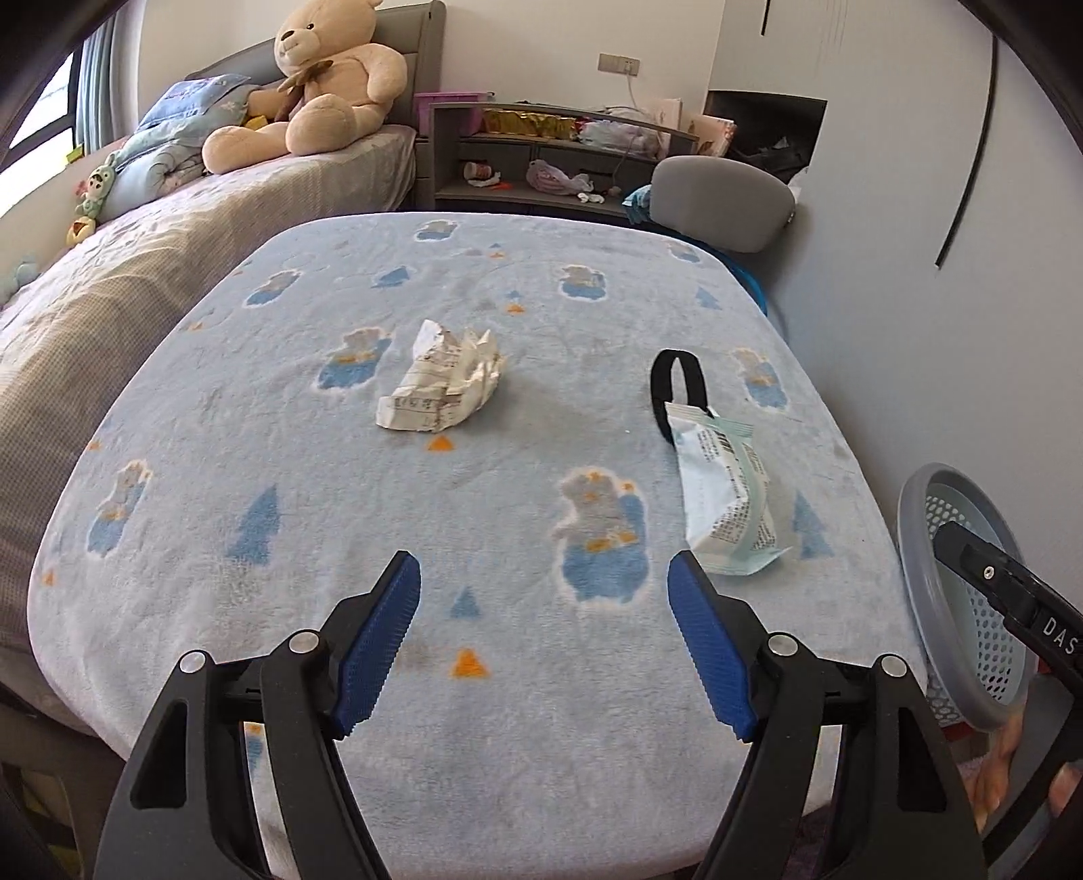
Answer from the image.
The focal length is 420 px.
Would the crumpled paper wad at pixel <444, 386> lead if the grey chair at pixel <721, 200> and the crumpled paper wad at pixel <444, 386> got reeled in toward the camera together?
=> yes
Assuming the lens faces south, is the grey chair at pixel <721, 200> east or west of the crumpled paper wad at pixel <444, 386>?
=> west
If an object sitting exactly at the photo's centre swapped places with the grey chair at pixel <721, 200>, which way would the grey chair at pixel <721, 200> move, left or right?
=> left
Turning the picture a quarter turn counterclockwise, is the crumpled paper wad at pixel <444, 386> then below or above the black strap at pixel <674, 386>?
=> below
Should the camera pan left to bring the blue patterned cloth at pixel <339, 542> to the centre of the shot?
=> yes
